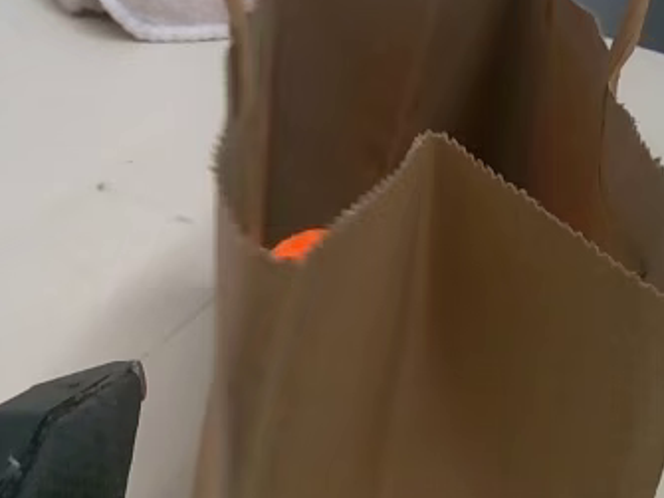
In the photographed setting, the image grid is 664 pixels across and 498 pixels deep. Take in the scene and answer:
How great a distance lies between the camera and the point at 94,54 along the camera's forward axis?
516 millimetres

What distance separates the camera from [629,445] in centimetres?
9.0

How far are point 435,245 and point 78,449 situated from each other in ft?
0.17

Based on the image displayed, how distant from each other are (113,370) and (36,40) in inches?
19.07

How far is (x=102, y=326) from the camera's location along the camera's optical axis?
30.4 centimetres

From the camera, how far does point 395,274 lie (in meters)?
0.10

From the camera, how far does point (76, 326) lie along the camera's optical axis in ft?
0.99

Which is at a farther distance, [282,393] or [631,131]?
[631,131]

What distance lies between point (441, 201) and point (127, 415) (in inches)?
1.85

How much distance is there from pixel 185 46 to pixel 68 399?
19.50 inches

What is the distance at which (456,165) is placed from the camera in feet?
0.32

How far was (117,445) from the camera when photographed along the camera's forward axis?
0.09 meters

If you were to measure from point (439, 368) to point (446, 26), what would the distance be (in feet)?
0.43

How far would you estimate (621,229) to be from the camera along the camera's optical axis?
0.12 meters

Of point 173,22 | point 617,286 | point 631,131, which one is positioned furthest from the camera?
point 173,22

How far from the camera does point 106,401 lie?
0.282 feet

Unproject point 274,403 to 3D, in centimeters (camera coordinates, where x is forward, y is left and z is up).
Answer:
(9.0, 0.7, -1.8)

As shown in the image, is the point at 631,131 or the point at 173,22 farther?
the point at 173,22

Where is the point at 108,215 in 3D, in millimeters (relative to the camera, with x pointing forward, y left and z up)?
(367, 103, 15)

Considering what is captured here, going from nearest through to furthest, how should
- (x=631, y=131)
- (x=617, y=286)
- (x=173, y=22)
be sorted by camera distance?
(x=617, y=286) < (x=631, y=131) < (x=173, y=22)

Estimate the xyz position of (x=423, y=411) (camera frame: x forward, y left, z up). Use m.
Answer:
(0.111, -0.013, -0.023)
